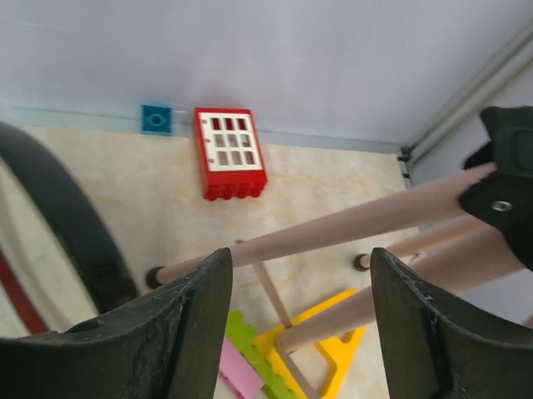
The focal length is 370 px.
Would a small leftward step of the gripper, as seen by the wrist camera, shrink its side-to-side gap to the red toy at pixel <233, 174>? Answer: Yes.
In the camera image, which side of the red toy, left or right, is the one nearer the gripper? Answer: Right.
Using screen coordinates where y increases downward, is the dy needed to move a cursor from the red toy to the small blue block at pixel <156, 114> negative or positive? Answer: Negative.
